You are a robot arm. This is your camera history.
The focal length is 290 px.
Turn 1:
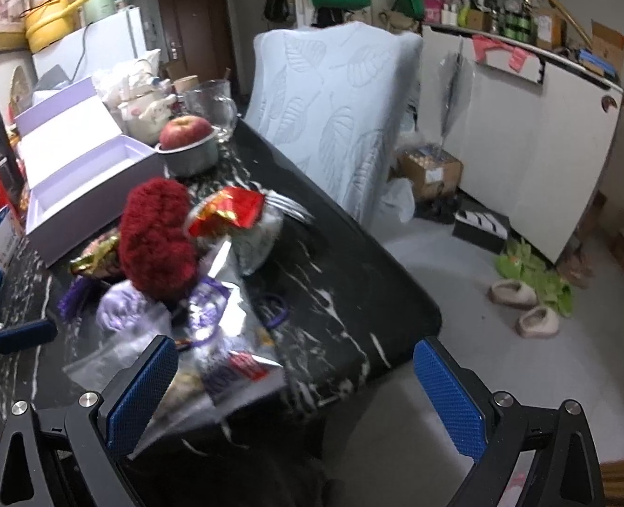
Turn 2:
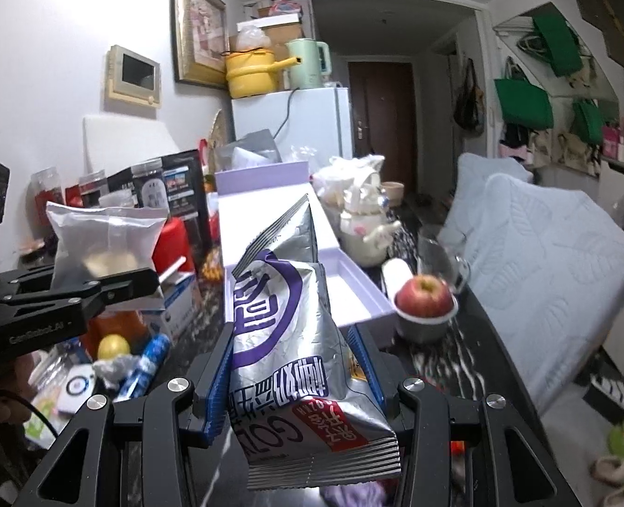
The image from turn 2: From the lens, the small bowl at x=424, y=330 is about 34.8 centimetres away.
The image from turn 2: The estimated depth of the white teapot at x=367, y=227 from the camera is 53.5 centimetres.
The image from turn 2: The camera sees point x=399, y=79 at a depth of 325.5 centimetres.
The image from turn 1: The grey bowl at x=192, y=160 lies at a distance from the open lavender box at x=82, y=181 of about 28.8 centimetres.
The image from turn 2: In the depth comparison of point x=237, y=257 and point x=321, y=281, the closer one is point x=321, y=281.
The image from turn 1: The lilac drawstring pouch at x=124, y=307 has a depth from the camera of 18.1 centimetres.
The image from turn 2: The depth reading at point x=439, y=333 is 35.6 centimetres.
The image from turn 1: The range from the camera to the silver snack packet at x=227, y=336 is 15.9 centimetres.
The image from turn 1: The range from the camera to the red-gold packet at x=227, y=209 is 19.7 centimetres.
